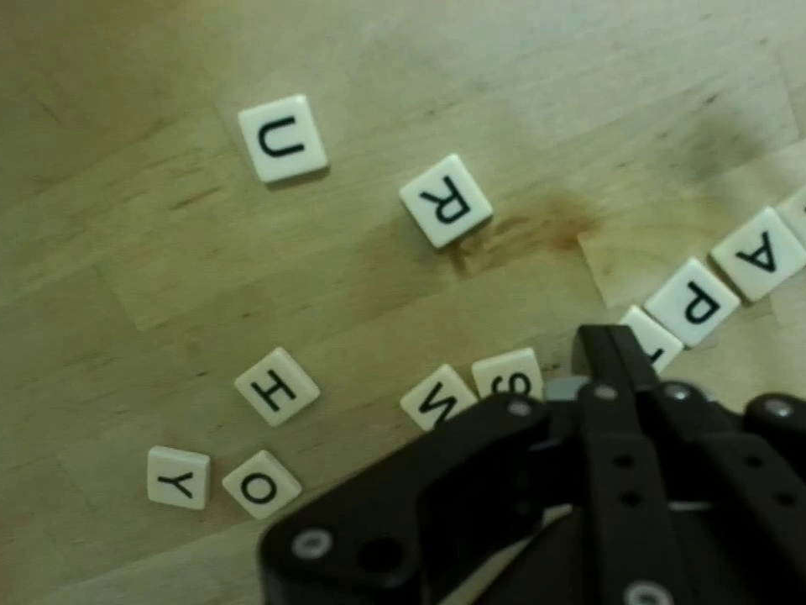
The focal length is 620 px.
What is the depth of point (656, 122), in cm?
15.6
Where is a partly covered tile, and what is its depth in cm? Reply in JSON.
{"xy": [509, 371], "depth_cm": 17.6}
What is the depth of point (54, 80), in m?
0.162
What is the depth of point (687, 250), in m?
0.166
